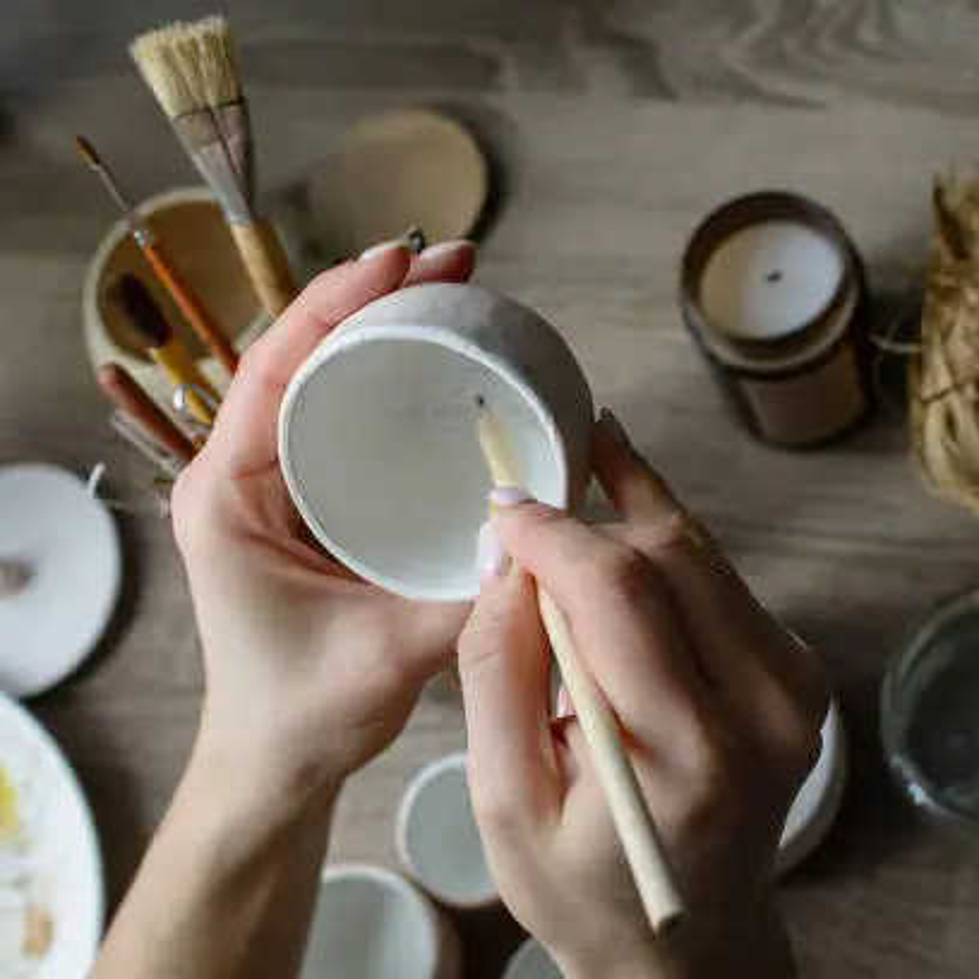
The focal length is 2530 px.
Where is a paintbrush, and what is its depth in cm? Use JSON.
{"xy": [596, 725], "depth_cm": 65.0}
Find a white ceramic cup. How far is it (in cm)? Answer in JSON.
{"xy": [423, 433], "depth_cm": 76.9}
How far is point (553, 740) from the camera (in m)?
0.69
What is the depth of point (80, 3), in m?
1.01
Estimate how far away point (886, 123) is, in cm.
93.7
